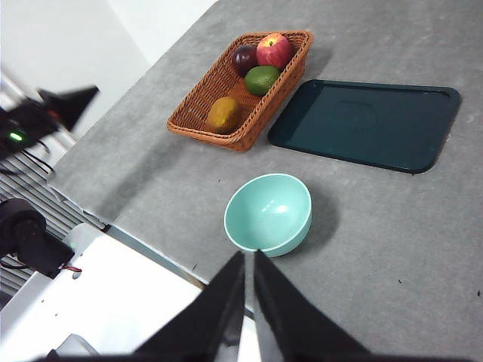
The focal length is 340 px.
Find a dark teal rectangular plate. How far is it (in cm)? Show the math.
Position in the image: (386, 126)
Edges: (276, 121), (449, 131)
Size in pixels = √((449 − 276)² + (131 − 121)²) = 173 px
Physical size ≈ 26.9 cm
Distance = focal length × physical size / size in pixels = 340 × 26.9 / 173 = 52.9 cm
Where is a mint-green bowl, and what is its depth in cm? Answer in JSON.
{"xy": [269, 211], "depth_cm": 50.0}
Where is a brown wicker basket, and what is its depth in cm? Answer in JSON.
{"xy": [222, 82], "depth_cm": 71.0}
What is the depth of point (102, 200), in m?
0.677
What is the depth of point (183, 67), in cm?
89.0
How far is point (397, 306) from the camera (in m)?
0.365
